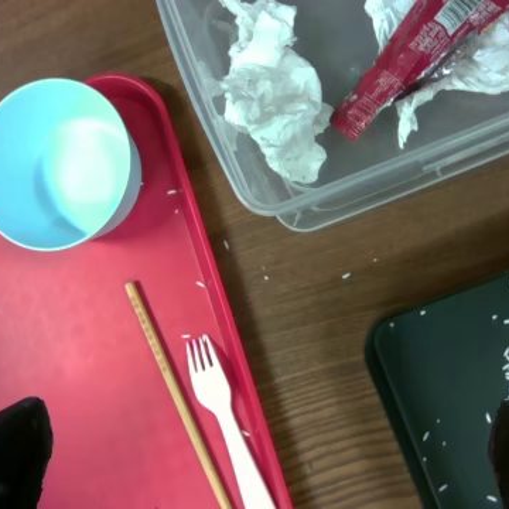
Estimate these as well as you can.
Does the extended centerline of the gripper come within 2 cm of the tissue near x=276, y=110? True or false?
false
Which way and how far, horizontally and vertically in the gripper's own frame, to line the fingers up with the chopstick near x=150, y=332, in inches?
left by 3.6 in; down by 5.0 in
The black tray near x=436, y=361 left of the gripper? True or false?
false
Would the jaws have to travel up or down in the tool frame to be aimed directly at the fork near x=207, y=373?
down
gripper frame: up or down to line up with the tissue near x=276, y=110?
up
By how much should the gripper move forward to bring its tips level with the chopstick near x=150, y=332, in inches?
approximately 8.5 in
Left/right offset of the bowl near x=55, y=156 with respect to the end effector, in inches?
left by 6.7 in
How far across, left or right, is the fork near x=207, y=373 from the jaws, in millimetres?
left by 47 mm
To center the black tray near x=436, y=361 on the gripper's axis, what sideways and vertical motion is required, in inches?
right by 4.4 in; down by 5.0 in
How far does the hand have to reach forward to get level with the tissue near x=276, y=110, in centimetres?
approximately 23.4 cm
